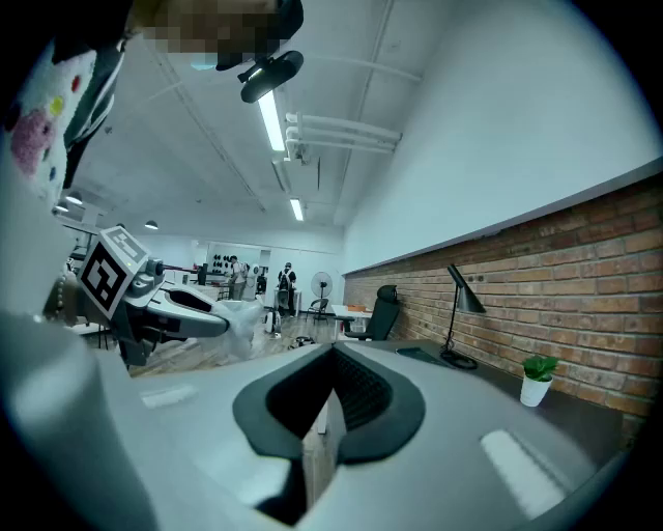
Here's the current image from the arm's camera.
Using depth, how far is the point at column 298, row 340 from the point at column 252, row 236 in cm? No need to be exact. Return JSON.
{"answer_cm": 396}
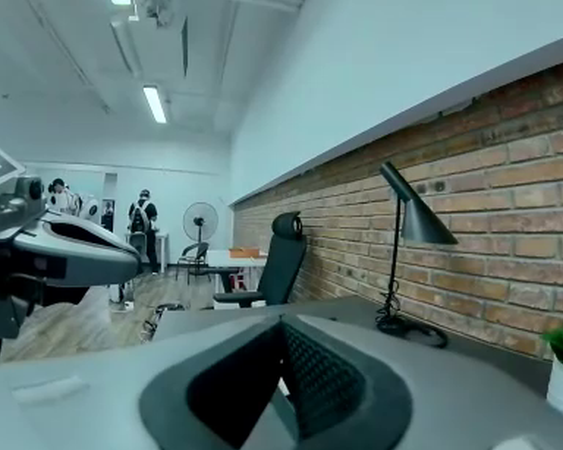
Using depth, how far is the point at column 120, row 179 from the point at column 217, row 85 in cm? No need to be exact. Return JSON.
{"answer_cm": 287}
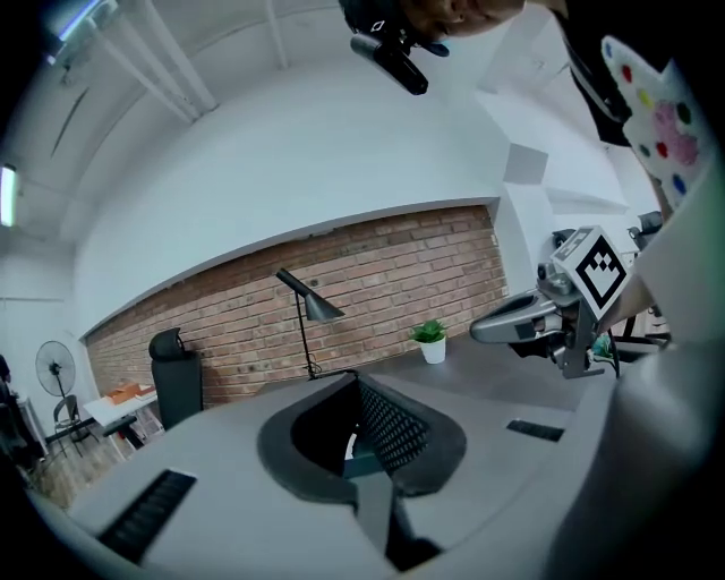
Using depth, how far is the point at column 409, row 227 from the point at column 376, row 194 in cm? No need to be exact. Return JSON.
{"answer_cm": 25}
